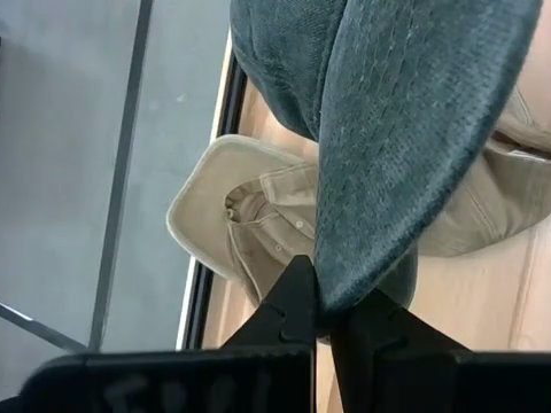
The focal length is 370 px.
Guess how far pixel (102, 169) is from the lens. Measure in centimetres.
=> 179.7 centimeters.
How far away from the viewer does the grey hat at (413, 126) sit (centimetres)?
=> 6.8 centimeters.
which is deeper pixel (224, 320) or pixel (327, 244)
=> Pixel (224, 320).
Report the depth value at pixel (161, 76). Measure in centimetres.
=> 164.9 centimeters.
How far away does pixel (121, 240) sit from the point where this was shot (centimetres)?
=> 173.6 centimeters.
